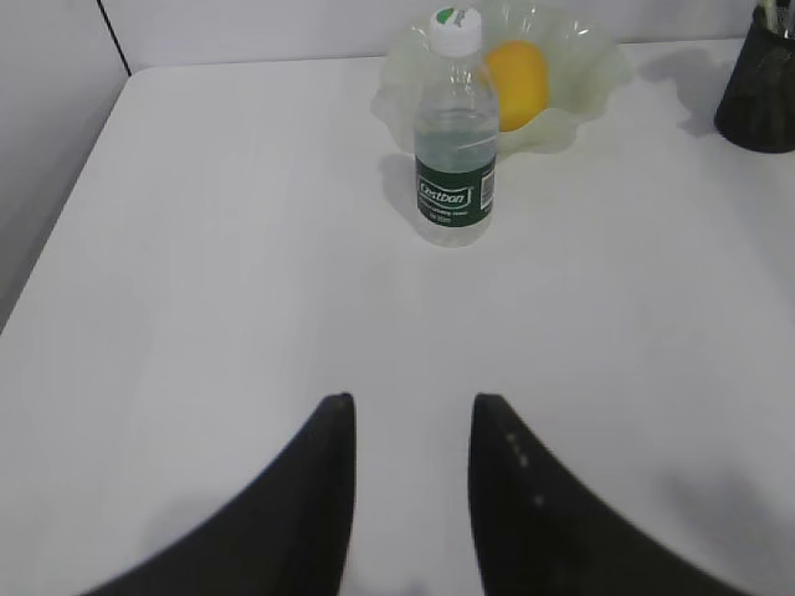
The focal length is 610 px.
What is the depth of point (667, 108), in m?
0.576
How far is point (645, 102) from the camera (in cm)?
58.6
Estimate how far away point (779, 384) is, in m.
0.385
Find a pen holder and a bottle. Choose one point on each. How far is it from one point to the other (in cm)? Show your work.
Pen holder: at (754, 117), depth ≈ 51.3 cm
Bottle: at (456, 123), depth ≈ 39.6 cm
Offset in the image plane ≈ 26.1 cm
Depth offset = 51.3 - 39.6 = 11.7 cm
Straight-line distance = sqrt(offset in the image plane^2 + depth offset^2) = sqrt(26.1^2 + 11.7^2) = 28.6 cm
